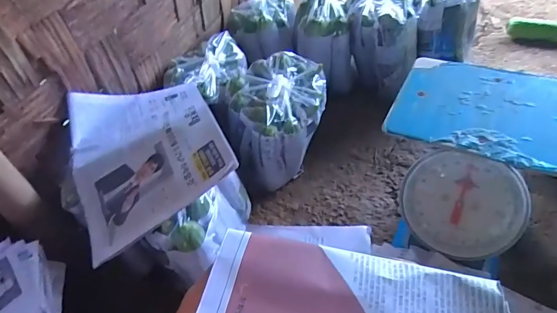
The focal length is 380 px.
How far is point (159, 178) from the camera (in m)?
0.650
